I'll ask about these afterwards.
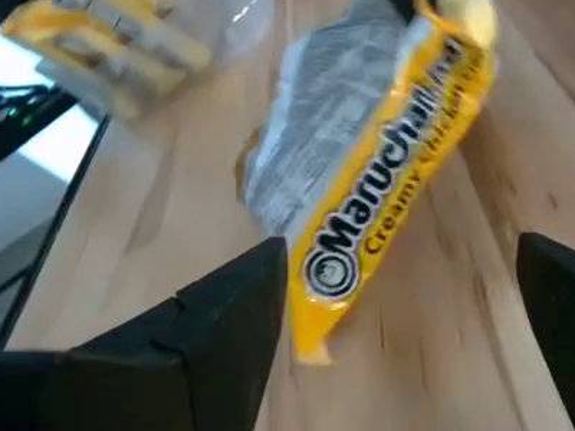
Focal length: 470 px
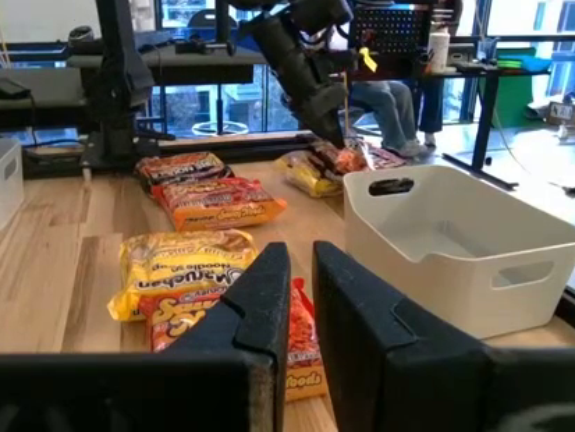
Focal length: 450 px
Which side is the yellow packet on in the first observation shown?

right

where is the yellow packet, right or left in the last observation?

left

